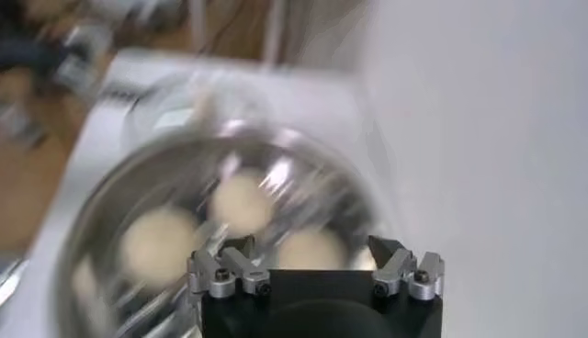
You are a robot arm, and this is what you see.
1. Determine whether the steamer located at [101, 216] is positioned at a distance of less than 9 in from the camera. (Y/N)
N.
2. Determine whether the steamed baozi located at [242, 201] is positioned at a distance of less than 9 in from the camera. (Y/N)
N.
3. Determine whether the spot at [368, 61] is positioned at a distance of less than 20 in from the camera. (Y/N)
N.
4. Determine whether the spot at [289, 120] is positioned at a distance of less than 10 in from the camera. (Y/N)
N.
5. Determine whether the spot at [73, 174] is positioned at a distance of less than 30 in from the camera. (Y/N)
Y.
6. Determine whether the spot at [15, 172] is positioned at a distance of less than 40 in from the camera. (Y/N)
N.
